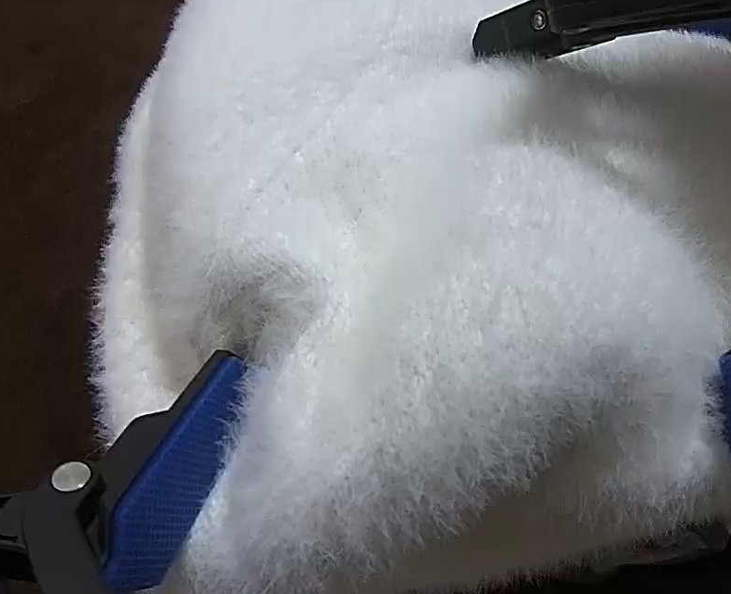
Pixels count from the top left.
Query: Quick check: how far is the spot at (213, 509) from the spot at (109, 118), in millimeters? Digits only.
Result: 374
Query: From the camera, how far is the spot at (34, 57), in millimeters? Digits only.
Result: 427
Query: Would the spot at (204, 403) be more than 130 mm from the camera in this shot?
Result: no
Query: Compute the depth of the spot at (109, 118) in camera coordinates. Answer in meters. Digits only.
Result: 0.389
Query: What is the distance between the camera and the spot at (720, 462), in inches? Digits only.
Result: 4.0
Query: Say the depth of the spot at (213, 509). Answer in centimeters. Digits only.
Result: 9.9
